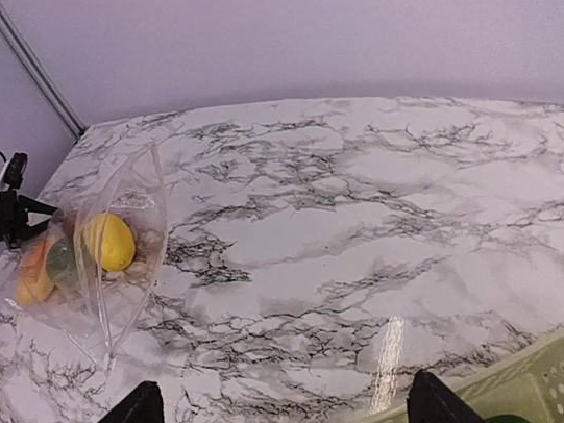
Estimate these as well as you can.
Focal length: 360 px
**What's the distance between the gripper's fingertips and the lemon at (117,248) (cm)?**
~37.0 centimeters.

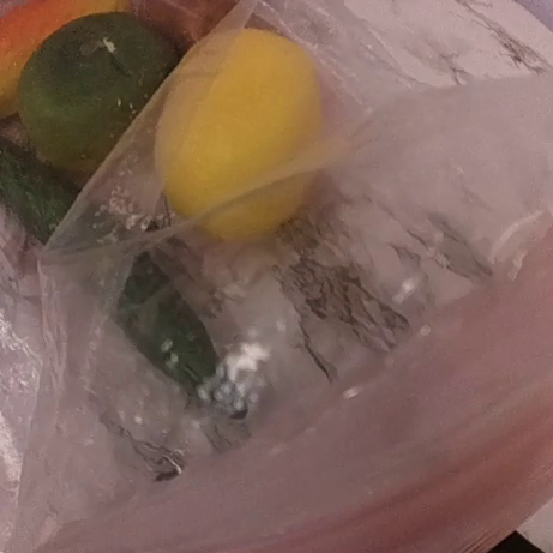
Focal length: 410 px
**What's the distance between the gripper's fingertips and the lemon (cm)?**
~11.6 centimeters.

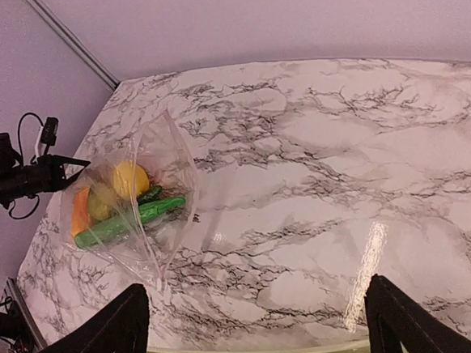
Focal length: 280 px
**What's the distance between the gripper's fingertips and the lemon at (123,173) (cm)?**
~40.5 centimeters.

